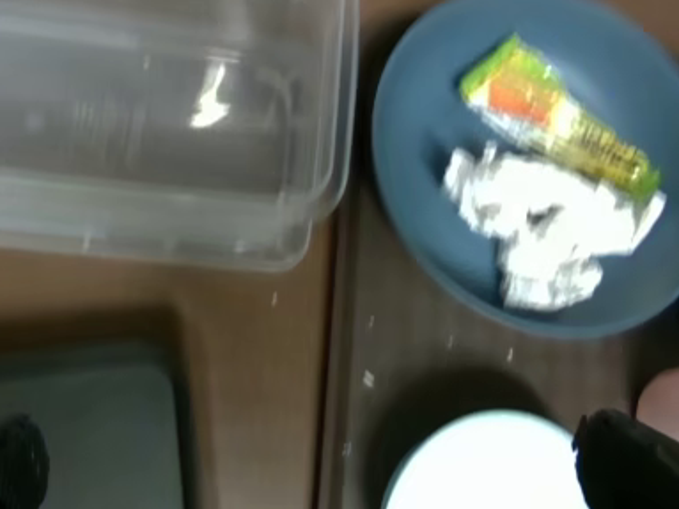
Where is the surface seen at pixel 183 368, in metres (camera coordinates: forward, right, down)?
(0.301, -0.083, 0.060)

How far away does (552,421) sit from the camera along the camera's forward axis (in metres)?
0.334

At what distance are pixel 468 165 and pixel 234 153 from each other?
0.131 metres

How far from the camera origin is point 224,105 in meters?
0.334

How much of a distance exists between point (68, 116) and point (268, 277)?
146 millimetres

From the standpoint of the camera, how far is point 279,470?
0.984 feet

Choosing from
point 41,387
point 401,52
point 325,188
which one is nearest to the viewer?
point 325,188

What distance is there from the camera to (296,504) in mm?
298

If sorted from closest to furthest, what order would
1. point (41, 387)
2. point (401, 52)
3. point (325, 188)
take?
point (325, 188) < point (41, 387) < point (401, 52)

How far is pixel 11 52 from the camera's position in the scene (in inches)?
12.42

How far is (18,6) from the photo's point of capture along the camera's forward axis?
32.0cm

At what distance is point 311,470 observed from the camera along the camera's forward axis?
0.995ft

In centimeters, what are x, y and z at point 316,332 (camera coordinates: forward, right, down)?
(31.9, -1.3, 4.3)

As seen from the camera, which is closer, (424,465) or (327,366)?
(424,465)

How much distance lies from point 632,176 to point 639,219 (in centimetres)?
2.6

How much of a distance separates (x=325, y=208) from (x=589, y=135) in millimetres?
218

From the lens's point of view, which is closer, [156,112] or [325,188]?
[325,188]

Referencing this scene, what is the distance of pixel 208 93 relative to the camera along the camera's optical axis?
0.333m

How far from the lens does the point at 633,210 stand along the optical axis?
34.1 centimetres

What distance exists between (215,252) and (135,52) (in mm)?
130

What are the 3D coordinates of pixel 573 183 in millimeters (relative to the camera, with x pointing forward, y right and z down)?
(322, 128, -39)

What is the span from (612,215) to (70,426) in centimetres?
31.5

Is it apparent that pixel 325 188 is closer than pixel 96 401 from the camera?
Yes
